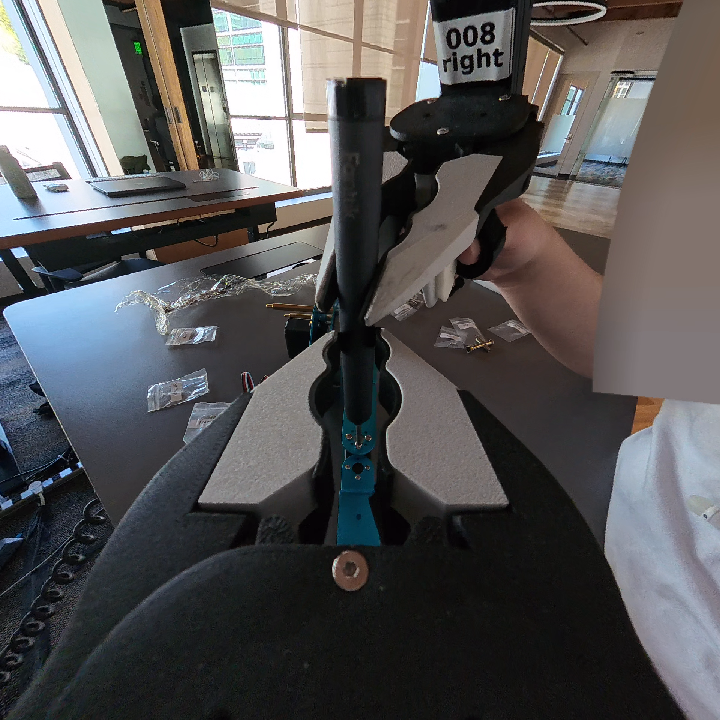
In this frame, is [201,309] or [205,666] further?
[201,309]

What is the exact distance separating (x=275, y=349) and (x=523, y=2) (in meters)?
0.362

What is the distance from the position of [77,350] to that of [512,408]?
0.539 meters

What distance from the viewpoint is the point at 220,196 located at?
4.365ft

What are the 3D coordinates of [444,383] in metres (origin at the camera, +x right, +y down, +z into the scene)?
(0.028, 0.008, 0.098)

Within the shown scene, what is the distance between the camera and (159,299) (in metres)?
0.451

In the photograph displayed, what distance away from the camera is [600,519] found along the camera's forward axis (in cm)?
25.5

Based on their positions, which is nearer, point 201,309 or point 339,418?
point 339,418

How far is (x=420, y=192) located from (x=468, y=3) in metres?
0.078

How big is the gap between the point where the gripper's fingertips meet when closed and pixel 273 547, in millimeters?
111

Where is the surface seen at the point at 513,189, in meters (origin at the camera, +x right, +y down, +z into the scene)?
(0.066, -0.073, 0.131)

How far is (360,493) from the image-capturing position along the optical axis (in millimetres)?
198

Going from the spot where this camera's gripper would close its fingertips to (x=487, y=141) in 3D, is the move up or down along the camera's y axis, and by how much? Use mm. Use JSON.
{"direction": "up", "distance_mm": 92}

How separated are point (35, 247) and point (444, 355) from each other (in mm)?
1318

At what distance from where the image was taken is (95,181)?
135.2cm

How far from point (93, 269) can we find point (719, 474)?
95.15 inches

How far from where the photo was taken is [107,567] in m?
0.054

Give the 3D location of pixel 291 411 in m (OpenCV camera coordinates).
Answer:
(-0.020, 0.015, 0.087)

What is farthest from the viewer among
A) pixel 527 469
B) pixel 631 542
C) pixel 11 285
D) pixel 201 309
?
pixel 11 285

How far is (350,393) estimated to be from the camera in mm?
159

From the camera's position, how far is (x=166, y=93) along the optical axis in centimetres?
218.5

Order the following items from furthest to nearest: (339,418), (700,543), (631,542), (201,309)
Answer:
(201,309) → (339,418) → (631,542) → (700,543)

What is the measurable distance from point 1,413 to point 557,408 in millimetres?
2394

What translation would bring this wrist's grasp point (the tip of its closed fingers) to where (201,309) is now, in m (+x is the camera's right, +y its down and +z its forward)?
(-0.247, -0.064, 0.318)

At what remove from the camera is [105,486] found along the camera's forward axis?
25.4cm

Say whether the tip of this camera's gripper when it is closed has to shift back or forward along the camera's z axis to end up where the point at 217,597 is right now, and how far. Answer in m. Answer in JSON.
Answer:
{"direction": "back", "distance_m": 0.106}

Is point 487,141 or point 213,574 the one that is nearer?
point 213,574
